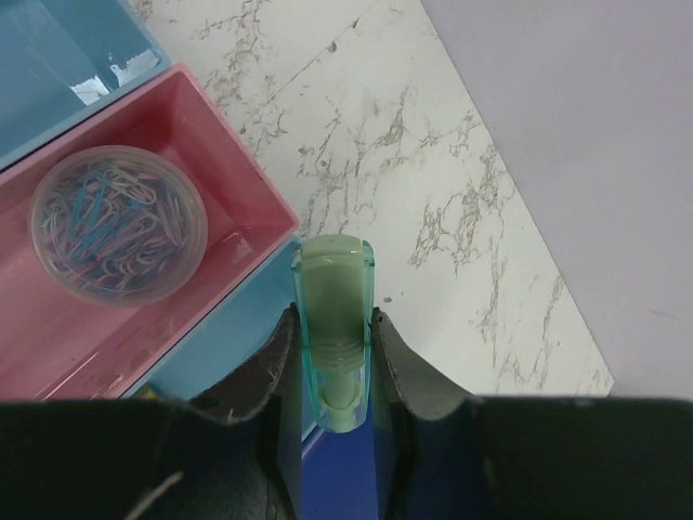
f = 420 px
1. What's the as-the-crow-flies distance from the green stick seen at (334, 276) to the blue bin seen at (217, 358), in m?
It comes to 0.128 meters.
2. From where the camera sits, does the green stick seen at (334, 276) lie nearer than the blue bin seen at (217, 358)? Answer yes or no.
yes
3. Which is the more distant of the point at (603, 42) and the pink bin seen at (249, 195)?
The point at (603, 42), by depth.
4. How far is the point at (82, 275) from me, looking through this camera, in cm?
Its depth is about 15.7 centimeters.
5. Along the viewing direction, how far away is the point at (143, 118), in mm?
The camera is 175 millimeters from the point at (143, 118).
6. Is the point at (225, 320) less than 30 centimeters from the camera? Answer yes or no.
yes
